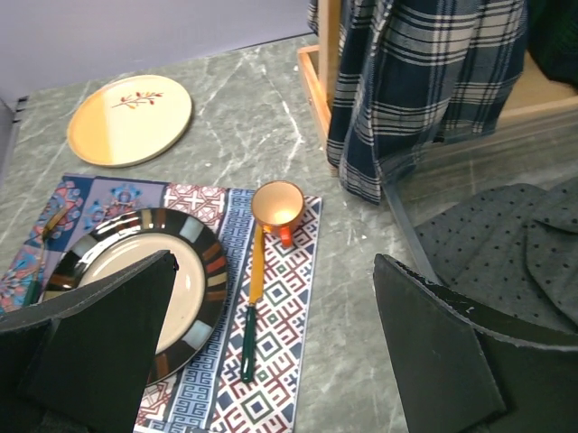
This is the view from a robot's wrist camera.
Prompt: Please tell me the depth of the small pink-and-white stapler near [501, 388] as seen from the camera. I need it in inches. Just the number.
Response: small pink-and-white stapler not found

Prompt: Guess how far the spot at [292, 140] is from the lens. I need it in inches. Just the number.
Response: 21.7

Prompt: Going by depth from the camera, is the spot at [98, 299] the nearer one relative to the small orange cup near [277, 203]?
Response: yep

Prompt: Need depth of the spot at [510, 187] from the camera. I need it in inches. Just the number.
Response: 17.1

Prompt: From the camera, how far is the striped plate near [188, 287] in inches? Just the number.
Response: 16.8

